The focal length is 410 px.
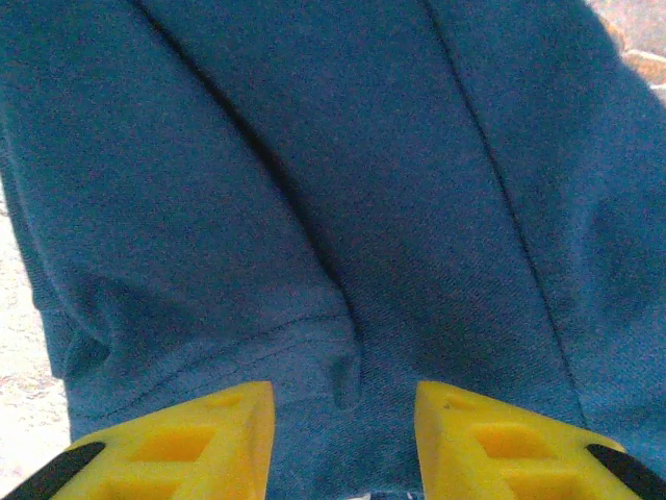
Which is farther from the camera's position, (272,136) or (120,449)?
(272,136)

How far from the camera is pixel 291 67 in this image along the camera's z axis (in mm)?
78

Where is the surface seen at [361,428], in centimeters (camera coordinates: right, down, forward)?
(0.7, 5.0, 11.5)

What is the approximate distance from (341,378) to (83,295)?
6.4 centimetres

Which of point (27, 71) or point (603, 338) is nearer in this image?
point (27, 71)

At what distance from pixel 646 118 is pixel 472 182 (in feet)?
0.134

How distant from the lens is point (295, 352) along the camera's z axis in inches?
4.01

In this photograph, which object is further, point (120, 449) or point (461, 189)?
point (461, 189)

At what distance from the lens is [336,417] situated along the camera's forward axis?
4.51 inches

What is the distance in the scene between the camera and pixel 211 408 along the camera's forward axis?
0.248 feet

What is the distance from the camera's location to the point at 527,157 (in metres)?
0.083

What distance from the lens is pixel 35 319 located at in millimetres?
119

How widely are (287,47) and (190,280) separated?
0.052 metres

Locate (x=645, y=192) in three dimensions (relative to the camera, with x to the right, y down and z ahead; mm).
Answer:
(69, -13, 91)

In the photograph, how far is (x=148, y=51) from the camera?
7.6 centimetres

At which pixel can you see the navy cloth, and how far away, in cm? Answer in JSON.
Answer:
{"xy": [311, 208], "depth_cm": 9.0}

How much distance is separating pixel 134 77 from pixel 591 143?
0.299 feet

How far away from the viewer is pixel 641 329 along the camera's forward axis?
9.6 cm
